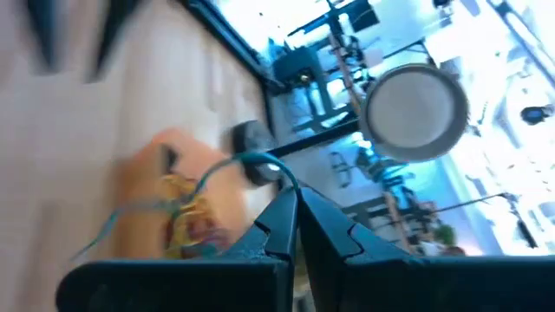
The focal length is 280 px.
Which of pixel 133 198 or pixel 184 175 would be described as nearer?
pixel 133 198

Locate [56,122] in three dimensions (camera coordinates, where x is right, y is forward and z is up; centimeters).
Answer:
(-19.3, 24.6, 2.8)

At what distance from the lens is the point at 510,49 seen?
3.56 meters

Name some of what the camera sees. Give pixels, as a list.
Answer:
- teal rubber band (253, 158)

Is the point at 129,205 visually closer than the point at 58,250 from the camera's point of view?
No

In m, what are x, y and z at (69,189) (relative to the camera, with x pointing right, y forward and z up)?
(-0.174, 0.236, -0.030)

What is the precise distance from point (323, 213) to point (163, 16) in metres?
0.48

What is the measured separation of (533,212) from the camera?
344.0cm

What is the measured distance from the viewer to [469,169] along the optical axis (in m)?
3.75

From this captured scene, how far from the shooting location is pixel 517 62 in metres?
3.55

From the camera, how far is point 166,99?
389 millimetres

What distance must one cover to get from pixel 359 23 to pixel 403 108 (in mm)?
3903

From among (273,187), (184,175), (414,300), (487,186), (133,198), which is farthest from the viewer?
(487,186)

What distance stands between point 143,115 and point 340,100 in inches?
138.27

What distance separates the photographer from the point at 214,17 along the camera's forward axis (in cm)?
57.9

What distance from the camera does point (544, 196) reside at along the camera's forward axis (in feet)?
11.23

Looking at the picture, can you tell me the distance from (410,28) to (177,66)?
14.443 ft

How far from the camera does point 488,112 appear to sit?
12.185 ft
